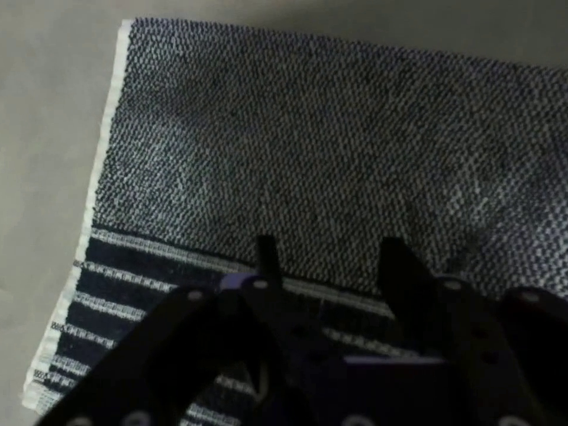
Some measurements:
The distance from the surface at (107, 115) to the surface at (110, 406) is 22.5 centimetres.
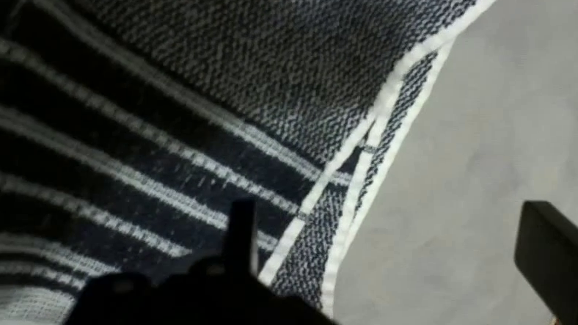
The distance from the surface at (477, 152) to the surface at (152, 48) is 21.5 centimetres.
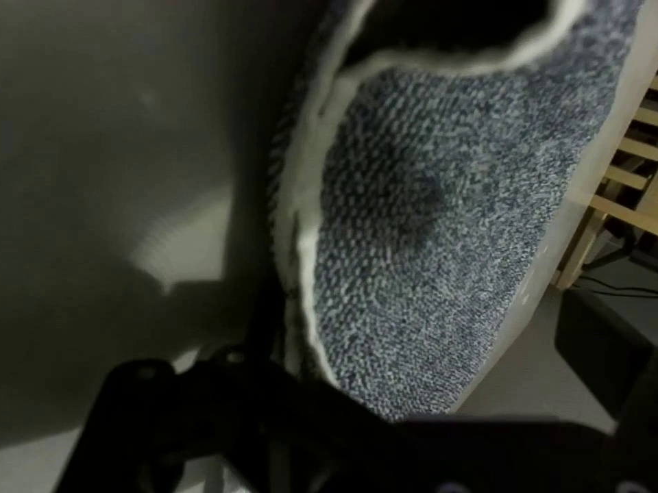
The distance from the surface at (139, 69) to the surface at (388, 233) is 9.2 centimetres.
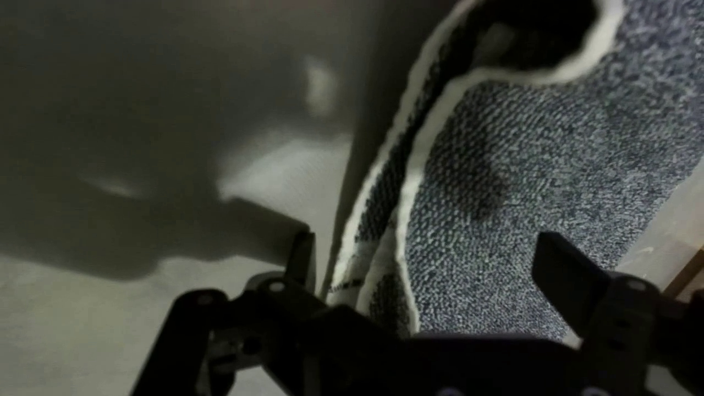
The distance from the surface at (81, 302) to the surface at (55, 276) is 1.3 centimetres.
